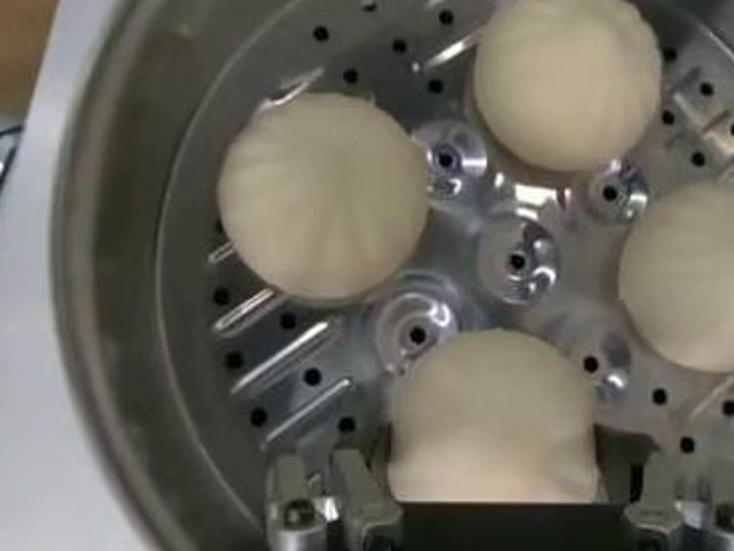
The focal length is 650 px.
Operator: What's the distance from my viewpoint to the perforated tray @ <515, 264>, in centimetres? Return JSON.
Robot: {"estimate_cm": 25.9}
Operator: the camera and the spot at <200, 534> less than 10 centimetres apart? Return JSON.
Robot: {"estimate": false}
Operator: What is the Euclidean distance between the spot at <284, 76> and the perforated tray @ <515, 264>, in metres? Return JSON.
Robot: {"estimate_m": 0.121}
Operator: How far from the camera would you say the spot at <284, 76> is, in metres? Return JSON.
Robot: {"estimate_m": 0.275}
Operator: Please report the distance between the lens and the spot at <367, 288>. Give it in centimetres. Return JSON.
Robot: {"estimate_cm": 24.2}
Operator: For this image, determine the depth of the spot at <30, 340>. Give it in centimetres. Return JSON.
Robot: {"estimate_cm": 41.0}
